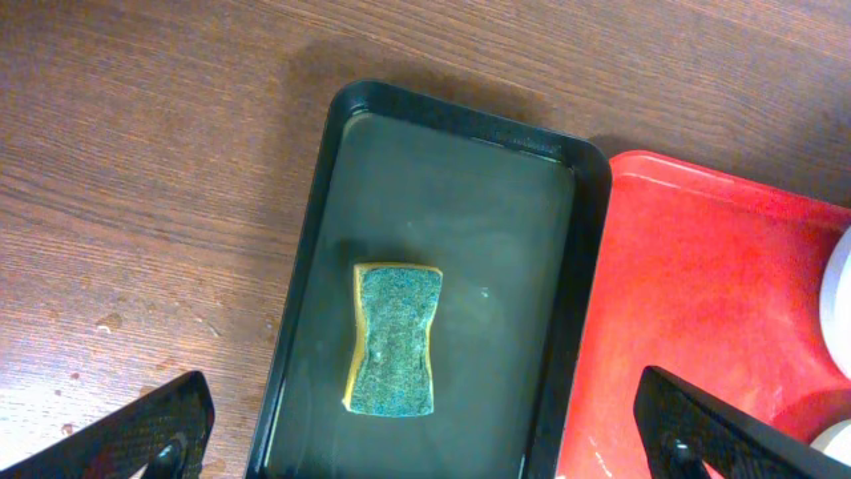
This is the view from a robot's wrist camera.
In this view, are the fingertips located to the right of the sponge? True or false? true
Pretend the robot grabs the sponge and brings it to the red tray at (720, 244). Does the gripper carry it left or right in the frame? right
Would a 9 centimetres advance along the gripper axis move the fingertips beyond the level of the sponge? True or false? false
